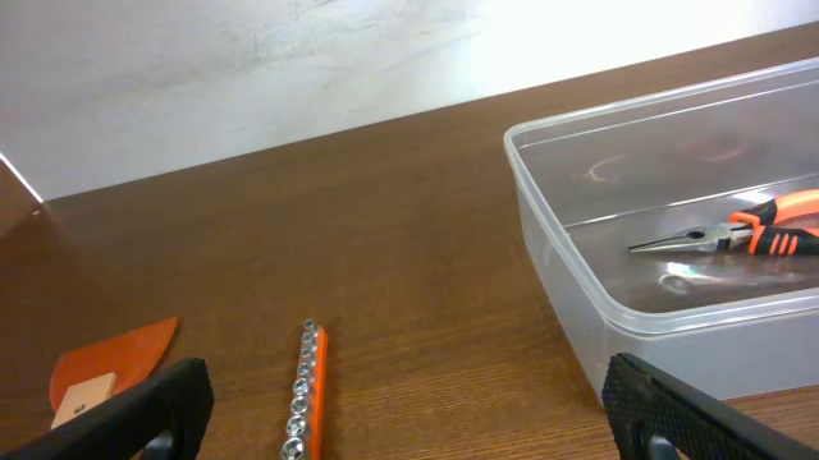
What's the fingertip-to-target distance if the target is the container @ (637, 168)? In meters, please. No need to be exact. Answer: The container @ (637, 168) is 0.30 m away.
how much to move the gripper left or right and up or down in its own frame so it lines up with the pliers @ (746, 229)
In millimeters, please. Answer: Shift 239 mm right and 56 mm down.
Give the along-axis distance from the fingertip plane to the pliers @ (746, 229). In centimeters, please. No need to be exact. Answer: The pliers @ (746, 229): 19 cm.
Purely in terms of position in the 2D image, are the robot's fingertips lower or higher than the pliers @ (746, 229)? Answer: The robot's fingertips are lower in the 2D image.
